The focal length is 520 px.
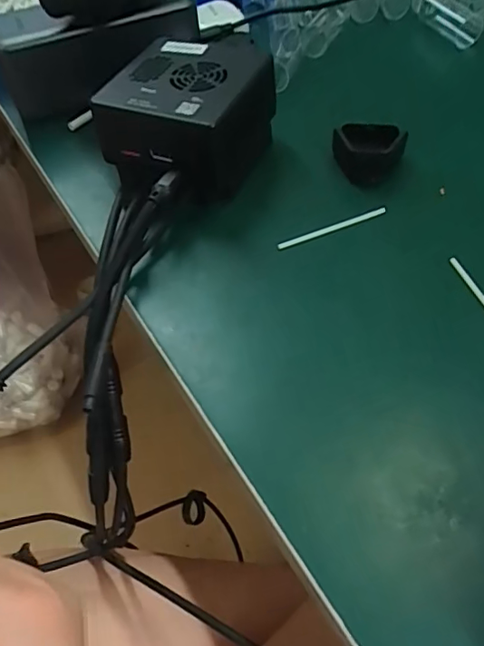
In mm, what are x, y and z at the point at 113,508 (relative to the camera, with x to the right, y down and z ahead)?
(-69, 100, 278)

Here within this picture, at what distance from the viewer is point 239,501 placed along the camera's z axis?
558 mm

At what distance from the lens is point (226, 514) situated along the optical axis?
1.840 feet

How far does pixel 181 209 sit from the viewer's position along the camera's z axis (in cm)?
27.0

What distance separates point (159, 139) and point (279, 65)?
14.5 cm

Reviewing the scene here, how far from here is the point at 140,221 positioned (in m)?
0.25

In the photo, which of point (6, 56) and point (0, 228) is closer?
point (6, 56)

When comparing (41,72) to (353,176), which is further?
(41,72)

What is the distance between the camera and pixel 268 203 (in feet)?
0.93

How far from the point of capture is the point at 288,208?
28.2 cm

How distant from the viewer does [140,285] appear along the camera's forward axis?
254 millimetres

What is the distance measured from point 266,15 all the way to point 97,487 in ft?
1.09

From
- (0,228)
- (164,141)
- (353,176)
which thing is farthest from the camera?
(0,228)

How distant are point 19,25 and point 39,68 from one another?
3.4 centimetres

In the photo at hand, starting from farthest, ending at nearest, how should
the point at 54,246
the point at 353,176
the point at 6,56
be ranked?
the point at 54,246
the point at 6,56
the point at 353,176

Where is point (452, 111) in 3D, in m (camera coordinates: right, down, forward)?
(0.153, -0.153, 0.373)

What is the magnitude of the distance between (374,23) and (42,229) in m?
0.98

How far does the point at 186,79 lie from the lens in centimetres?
27.1

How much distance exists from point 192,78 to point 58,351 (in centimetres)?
77.0

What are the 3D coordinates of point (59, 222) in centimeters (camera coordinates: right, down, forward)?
(-41.4, -22.7, 116.9)

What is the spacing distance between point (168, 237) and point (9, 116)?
0.16 metres

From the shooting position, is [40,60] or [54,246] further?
[54,246]

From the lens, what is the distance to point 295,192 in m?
0.29
